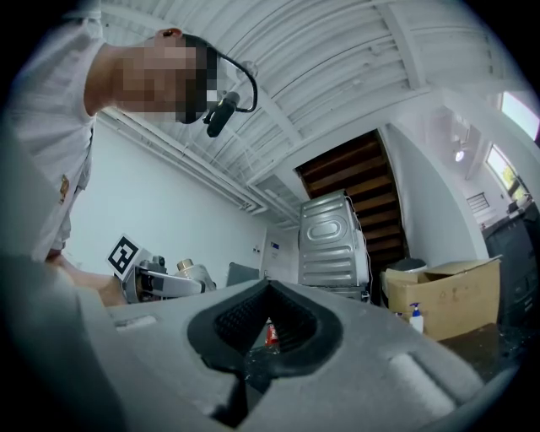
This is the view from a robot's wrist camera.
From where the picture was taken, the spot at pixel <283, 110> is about 132.6 cm away.
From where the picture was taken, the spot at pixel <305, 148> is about 149.0 cm away.
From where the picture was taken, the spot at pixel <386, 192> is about 149.6 cm away.
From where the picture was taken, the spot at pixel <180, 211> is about 171.6 cm away.
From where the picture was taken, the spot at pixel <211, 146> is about 181.0 cm away.
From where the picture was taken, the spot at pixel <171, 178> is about 172.0 cm away.
